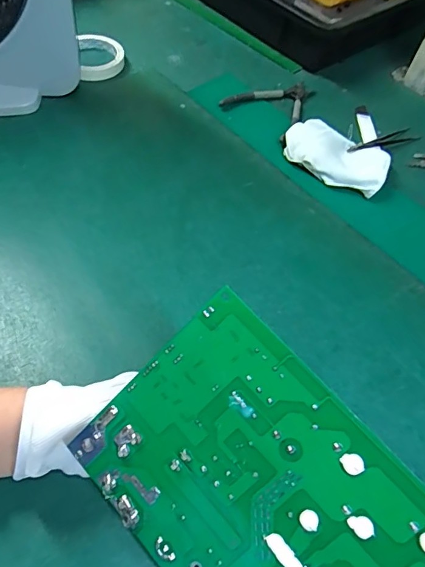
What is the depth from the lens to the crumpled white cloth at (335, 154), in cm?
54.6
